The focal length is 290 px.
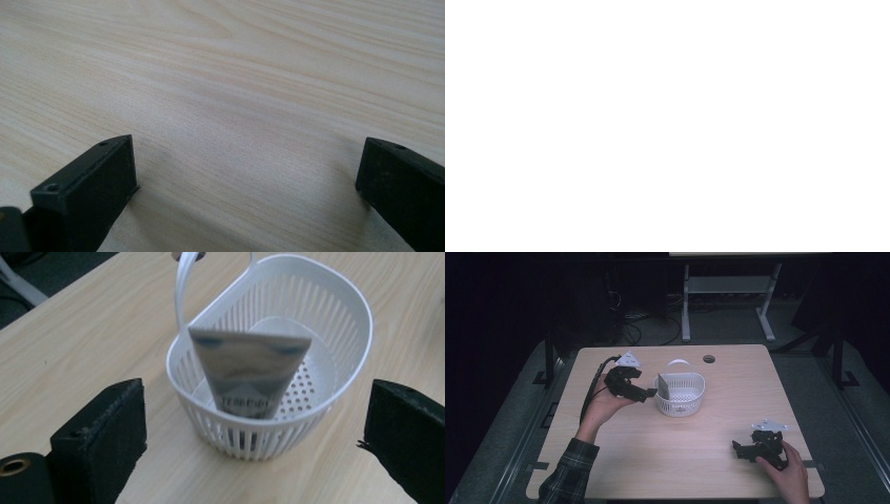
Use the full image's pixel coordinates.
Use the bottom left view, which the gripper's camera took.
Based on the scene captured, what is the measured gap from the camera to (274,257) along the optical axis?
242 mm

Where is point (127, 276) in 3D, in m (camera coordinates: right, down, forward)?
(-0.129, -0.139, 0.394)

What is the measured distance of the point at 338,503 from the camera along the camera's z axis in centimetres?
23.2

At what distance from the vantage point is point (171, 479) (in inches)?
9.82

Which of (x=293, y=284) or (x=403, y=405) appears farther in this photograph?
(x=293, y=284)

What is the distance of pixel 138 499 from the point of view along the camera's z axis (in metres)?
0.242

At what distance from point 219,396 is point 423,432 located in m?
0.129

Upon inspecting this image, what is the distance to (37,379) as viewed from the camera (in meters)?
0.311

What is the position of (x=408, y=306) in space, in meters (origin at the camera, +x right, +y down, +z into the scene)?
(0.228, -0.089, 0.343)

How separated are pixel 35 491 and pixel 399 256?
1.571 ft

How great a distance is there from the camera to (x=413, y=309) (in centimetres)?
33.9

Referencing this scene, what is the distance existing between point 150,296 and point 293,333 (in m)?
0.190

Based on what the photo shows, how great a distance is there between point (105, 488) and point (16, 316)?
153.9 centimetres

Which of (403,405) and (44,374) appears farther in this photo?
(44,374)

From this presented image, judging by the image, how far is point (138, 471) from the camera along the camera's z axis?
0.255 meters

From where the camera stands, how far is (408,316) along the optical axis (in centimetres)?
33.4
